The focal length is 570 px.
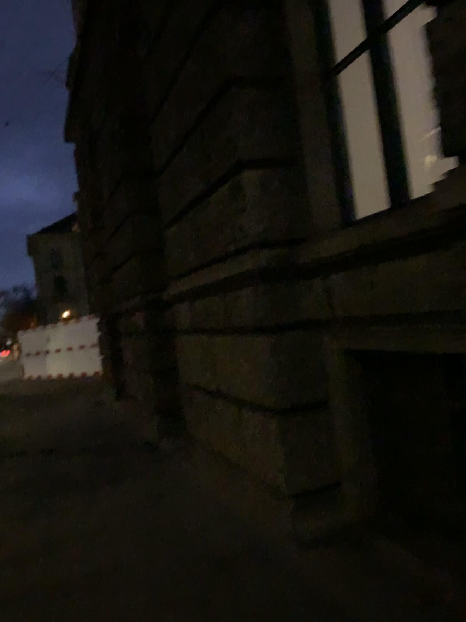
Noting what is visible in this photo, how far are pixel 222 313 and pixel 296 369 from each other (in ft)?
2.66

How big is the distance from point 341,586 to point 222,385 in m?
1.76

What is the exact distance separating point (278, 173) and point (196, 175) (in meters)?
0.97

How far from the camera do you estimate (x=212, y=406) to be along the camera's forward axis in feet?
15.1

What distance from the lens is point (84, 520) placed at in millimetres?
4444

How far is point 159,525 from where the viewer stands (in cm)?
415

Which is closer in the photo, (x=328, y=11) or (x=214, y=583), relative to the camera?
(x=214, y=583)

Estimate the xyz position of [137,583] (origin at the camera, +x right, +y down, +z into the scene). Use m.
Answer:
(-0.54, 1.53, 3.23)

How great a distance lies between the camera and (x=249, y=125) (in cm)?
343

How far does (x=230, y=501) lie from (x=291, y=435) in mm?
1099

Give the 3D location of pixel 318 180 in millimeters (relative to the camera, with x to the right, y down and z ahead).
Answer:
(535, -816, 3543)

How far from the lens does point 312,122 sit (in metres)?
3.54

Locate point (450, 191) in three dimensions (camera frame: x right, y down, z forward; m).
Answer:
(0.70, -0.38, 1.81)

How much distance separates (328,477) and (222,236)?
173 cm

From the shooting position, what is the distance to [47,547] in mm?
3992

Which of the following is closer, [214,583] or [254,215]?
[214,583]

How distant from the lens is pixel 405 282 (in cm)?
260

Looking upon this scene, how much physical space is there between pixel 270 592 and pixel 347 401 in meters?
1.14

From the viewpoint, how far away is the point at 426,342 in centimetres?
267

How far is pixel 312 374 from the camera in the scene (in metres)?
3.50
